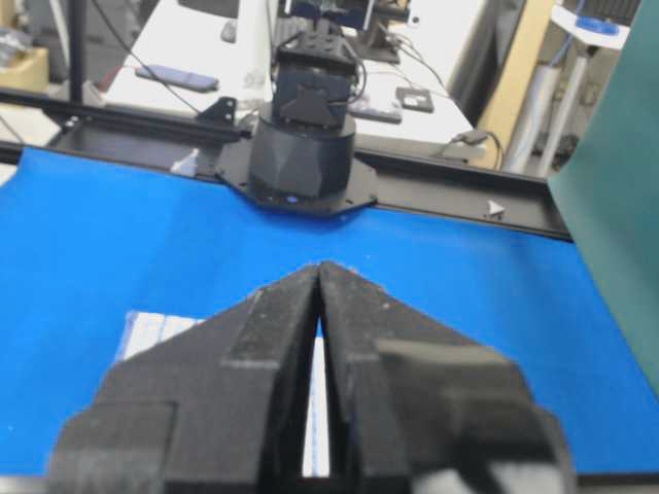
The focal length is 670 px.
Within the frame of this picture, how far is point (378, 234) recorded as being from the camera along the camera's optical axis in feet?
2.56

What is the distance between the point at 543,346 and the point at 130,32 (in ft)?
7.43

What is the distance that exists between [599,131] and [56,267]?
1.976ft

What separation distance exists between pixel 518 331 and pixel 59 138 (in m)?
0.61

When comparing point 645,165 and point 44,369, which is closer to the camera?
point 44,369

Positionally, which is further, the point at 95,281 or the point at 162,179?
the point at 162,179

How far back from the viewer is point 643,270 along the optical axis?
2.138 feet

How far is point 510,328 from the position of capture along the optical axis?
0.66m

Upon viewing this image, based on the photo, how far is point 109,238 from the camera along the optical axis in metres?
0.67

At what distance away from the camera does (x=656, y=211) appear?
63.6 centimetres

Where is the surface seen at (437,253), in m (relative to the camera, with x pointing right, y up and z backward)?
(0.127, 0.003, -0.763)

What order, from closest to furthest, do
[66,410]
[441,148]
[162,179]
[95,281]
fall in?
1. [66,410]
2. [95,281]
3. [162,179]
4. [441,148]

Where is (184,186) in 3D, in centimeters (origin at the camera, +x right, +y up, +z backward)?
(-16.8, 8.3, -79.8)

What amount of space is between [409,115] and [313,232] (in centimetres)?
55.4

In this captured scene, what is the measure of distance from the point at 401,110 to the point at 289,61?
1.851 feet

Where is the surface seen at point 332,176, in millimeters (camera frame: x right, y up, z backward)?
(8, 92, -770)

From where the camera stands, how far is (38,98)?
0.93 metres

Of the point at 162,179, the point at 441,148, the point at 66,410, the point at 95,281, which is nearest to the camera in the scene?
the point at 66,410

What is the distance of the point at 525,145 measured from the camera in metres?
2.27

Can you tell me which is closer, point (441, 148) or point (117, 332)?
point (117, 332)

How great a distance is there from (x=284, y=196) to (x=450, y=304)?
229mm

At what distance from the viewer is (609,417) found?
0.56m

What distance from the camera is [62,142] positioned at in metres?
0.85
